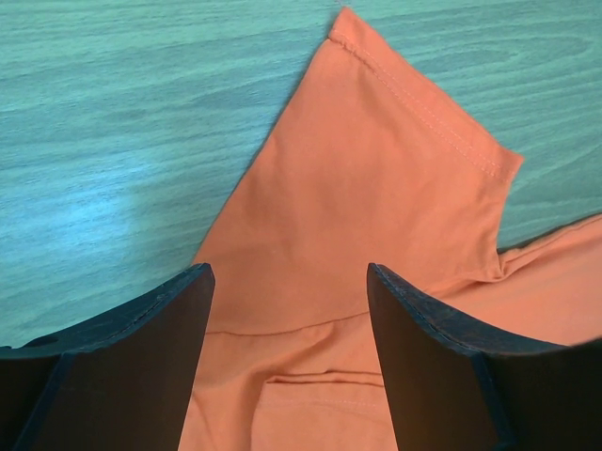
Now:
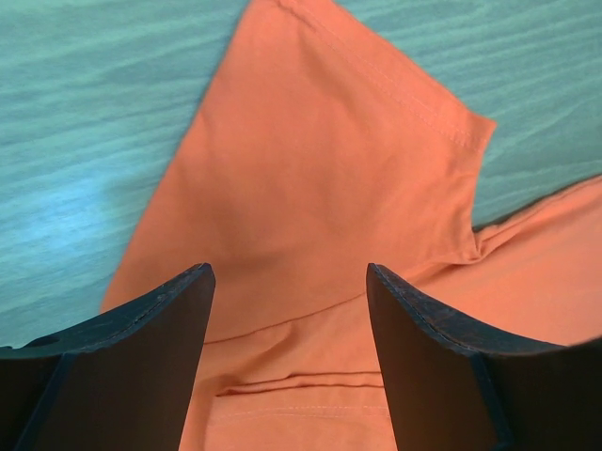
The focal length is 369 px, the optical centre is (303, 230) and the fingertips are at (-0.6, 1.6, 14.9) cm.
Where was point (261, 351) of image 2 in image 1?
[305, 347]
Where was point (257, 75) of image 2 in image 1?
[322, 106]
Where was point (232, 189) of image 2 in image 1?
[293, 202]
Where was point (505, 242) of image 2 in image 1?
[526, 265]
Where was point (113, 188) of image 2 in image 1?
[194, 194]
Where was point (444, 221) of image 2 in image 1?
[472, 242]
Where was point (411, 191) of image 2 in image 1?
[444, 213]
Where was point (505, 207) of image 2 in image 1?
[527, 233]
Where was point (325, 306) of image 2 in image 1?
[363, 311]
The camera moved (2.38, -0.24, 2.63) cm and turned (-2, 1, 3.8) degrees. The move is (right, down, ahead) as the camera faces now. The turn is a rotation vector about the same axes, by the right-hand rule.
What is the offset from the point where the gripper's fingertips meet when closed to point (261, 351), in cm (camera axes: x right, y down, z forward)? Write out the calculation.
Match in image 1: (305, 347)
Lens distortion: small
Corrected for the turn = (305, 347) rotated by (2, -1, -3.8) degrees = (306, 333)
Disparity in x = 306 - 261 = 45 px
Pixels from centre = 306 - 303 = 3 px
Depth = (focal length * move right - pixels from centre * move ahead) / disparity = (369 * 2.38 - 3 * 2.63) / 45 = (878.22 - 7.89) / 45 = 870.33 / 45 = 19.3 cm
Right of the camera = (x - centre x) * depth / focal length = (261 - 303) * 19.3 / 369 = -2.2 cm
Down from the camera = (y - centre y) * depth / focal length = (351 - 230) * 19.3 / 369 = 6.3 cm
From the fingertips = (right, down, depth) - fingertips = (-2.2, 6.3, 19.3) - (-0.6, 1.6, 14.9) = (-1.6, 4.7, 4.4) cm
Between the fingers? no
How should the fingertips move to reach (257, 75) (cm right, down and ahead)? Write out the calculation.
Match in image 1: (322, 106)
Lens distortion: small
Corrected for the turn = (322, 106) rotated by (2, -1, -3.8) degrees = (307, 91)
Disparity in x = 307 - 257 = 50 px
Pixels from centre = 307 - 303 = 4 px
Depth = (focal length * move right - pixels from centre * move ahead) / disparity = (369 * 2.38 - 4 * 2.63) / 50 = (878.22 - 10.52) / 50 = 867.7 / 50 = 17.4 cm
Right of the camera = (x - centre x) * depth / focal length = (257 - 303) * 17.4 / 369 = -2.2 cm
Down from the camera = (y - centre y) * depth / focal length = (75 - 230) * 17.4 / 369 = -7.3 cm
From the fingertips = (right, down, depth) - fingertips = (-2.2, -7.3, 17.4) - (-0.6, 1.6, 14.9) = (-1.6, -8.9, 2.5) cm
Between the fingers? no
